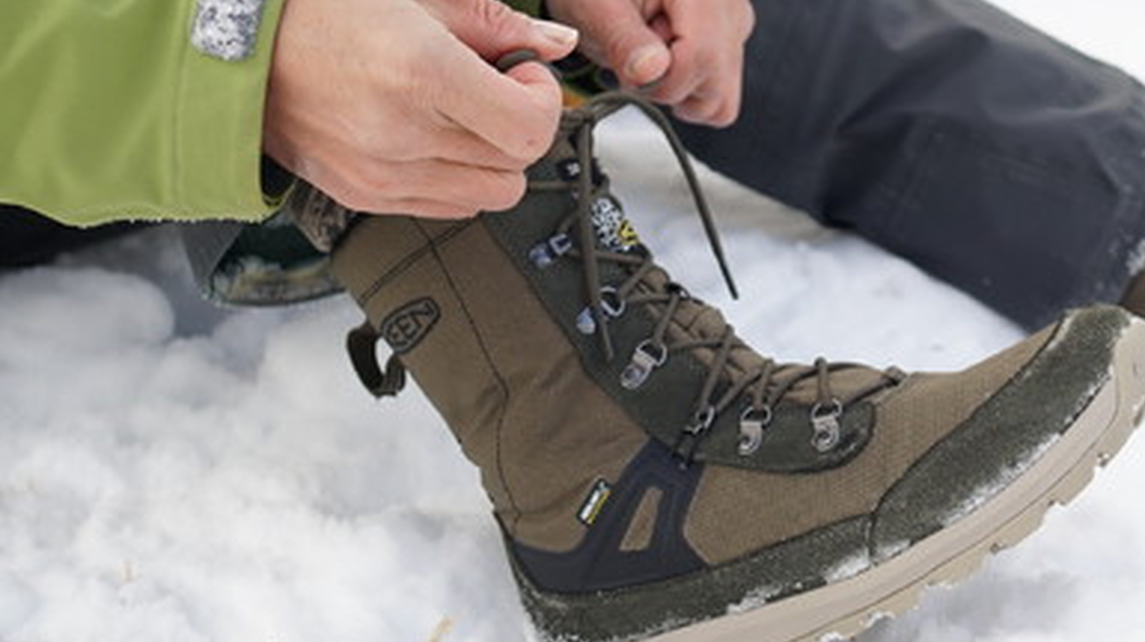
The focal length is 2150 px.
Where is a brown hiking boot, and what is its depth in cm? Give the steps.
Position in the image: (709, 441)
Opposite edges: (352, 352), (1036, 518)
Span in pixels = sqrt((1036 - 352)^2 + (518 - 352)^2) = 704 px
Real span ≈ 30.9 cm
Distance = focal length * real span / span in pixels = 2150 * 30.9 / 704 = 94.4 cm
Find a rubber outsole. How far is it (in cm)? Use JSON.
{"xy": [878, 584], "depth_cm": 91.8}
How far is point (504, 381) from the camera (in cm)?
95.2
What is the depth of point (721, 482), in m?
0.945
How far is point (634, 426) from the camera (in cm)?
95.1
